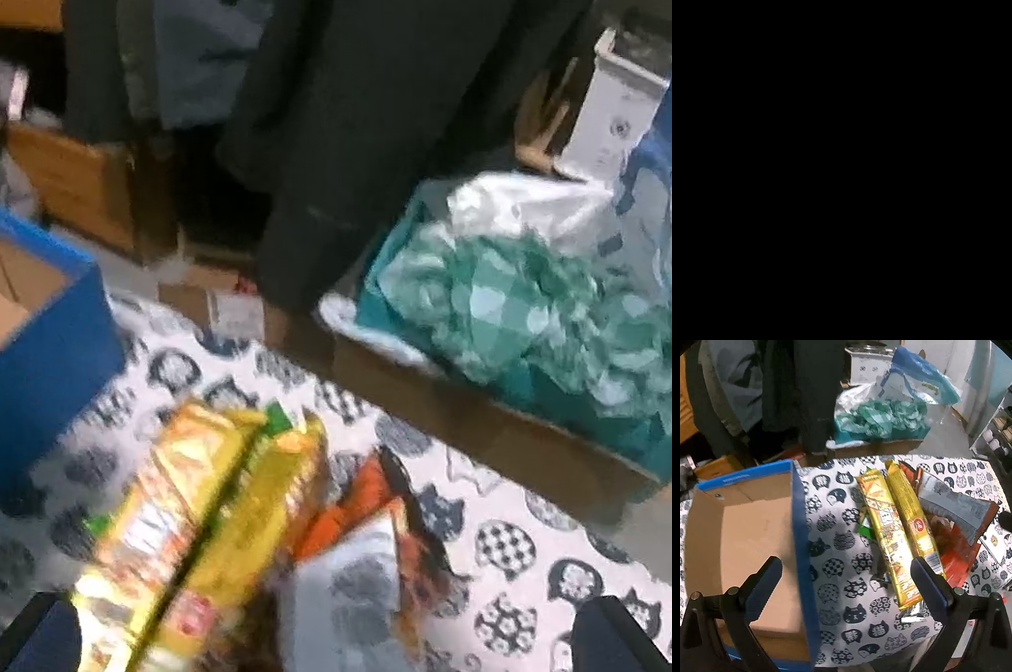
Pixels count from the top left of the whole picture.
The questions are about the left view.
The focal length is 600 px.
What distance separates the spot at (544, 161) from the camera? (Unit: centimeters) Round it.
approximately 67cm
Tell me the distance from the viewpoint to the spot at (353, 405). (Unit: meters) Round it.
approximately 0.40m
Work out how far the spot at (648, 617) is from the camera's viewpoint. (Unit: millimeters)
approximately 321mm
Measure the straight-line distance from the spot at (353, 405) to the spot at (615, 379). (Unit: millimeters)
approximately 205mm
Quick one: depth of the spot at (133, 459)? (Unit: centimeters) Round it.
approximately 36cm
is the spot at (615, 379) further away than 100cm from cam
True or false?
false
